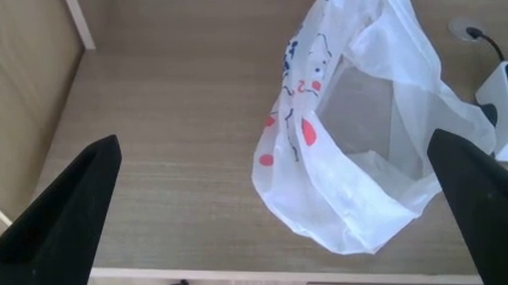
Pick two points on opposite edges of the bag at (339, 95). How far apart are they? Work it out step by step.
Physical size ≈ 23.3 cm
Opposite edges: (290, 40), (431, 198)
Size in pixels = √((431 − 290)² + (198 − 40)²) = 212 px
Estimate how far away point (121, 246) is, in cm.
42.3
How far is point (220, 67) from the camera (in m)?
0.572
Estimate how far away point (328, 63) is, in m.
0.414
